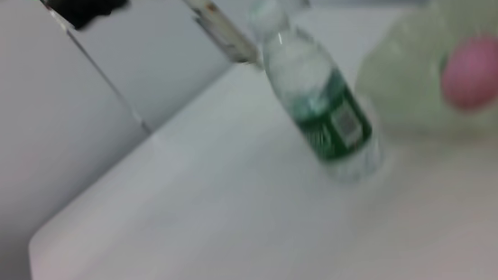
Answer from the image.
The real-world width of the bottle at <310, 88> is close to 5.6 cm.
